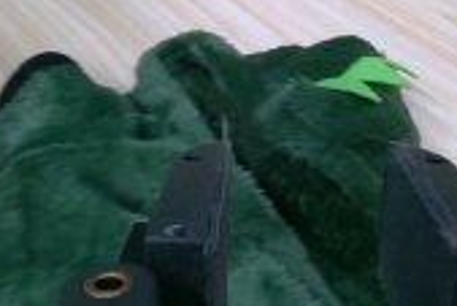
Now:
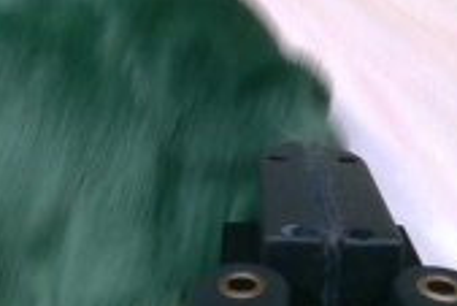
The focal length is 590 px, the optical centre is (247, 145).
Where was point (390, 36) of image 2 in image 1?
hidden
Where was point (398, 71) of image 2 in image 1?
out of view
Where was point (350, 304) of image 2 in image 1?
on the gripper
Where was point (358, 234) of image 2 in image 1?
on the gripper
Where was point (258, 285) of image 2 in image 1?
on the gripper
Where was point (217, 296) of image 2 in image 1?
on the gripper
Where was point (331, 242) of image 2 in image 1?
on the gripper
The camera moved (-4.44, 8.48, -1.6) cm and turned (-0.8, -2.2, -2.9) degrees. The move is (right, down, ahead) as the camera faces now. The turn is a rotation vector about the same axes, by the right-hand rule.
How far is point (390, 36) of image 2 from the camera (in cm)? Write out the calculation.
In image 1: hidden, so can't triangulate
Estimated depth ≈ 21.6 cm
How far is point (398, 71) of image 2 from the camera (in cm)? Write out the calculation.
In image 1: out of view, so can't triangulate
Estimated depth ≈ 20.6 cm
